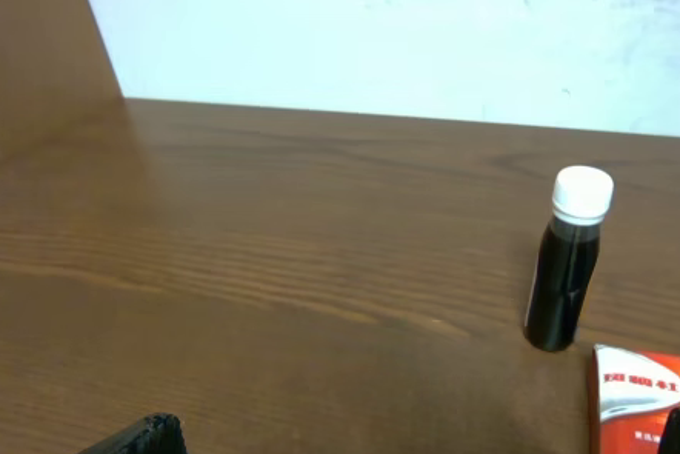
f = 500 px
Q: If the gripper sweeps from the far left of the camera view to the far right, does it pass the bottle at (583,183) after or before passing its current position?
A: after
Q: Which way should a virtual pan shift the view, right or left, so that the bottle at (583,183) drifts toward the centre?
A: right
